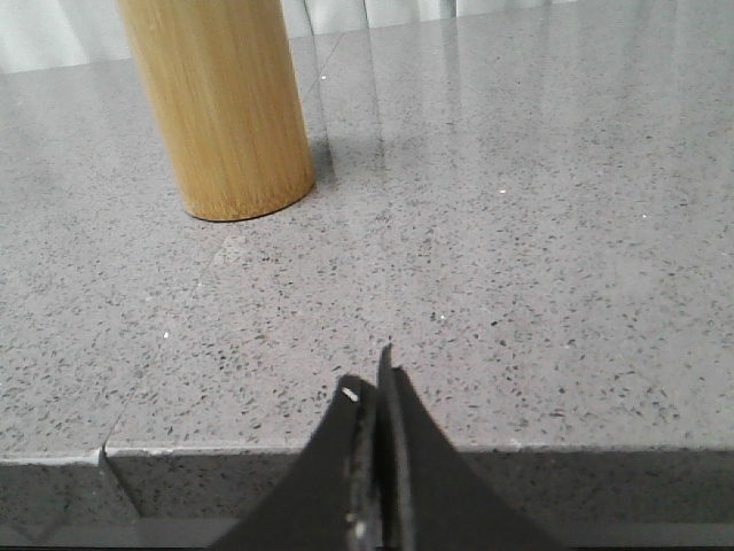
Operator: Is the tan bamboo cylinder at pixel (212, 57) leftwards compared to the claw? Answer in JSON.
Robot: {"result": true}
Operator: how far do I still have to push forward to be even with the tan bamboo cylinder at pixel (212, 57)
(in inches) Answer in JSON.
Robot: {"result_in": 7.4}
